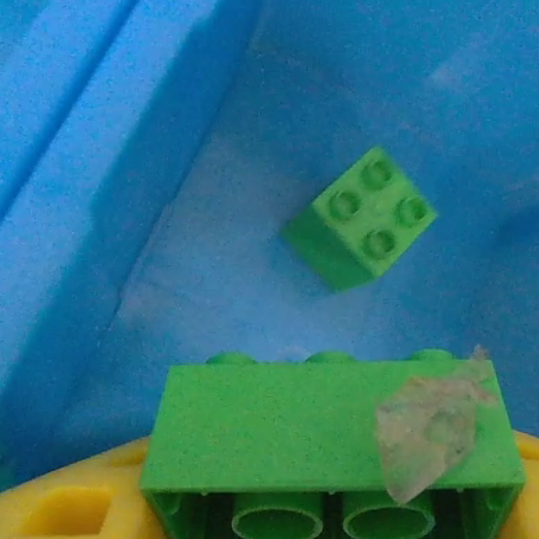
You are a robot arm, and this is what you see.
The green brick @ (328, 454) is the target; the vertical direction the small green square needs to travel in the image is down.
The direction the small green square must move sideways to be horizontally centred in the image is left.
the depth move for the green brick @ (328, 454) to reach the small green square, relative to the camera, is farther
